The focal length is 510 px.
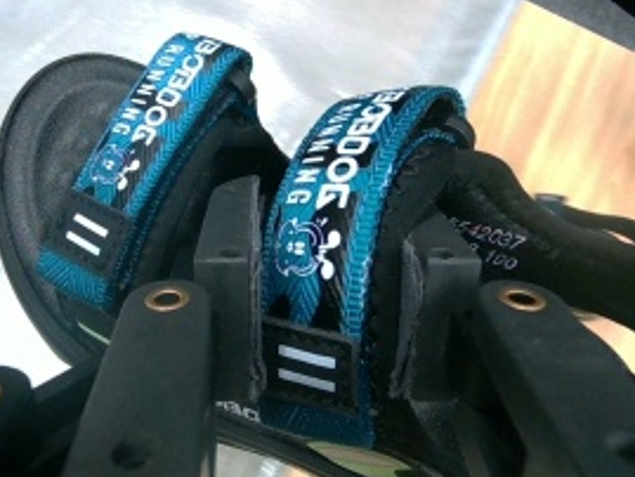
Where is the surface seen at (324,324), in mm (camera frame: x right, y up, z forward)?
(1, -14, 85)

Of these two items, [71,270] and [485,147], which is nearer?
[71,270]

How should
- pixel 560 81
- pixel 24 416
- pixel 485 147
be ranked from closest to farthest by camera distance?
pixel 24 416 → pixel 485 147 → pixel 560 81

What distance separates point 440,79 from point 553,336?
0.189 meters

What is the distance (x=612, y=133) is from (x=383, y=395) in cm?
47.0

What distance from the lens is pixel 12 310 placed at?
0.190m

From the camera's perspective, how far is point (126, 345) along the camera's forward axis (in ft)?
0.216

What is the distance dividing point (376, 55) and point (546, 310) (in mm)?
191

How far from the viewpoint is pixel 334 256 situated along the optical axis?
8.4 cm

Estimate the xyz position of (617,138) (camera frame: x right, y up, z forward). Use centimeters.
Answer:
(26.3, 8.9, 46.9)

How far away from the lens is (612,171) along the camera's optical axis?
0.459 m

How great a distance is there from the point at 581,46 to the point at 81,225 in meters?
0.528

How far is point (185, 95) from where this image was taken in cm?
9.7

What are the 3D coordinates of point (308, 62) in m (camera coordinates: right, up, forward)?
(-0.005, 0.081, 0.237)

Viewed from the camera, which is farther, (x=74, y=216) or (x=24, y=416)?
(x=74, y=216)

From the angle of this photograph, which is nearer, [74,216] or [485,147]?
[74,216]

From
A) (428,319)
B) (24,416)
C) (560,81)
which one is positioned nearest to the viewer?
(24,416)

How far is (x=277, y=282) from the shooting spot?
8.7 centimetres

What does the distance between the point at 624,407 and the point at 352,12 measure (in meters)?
0.229

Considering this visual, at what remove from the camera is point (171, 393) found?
0.191 ft

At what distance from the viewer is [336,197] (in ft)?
0.281

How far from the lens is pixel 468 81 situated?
235 mm
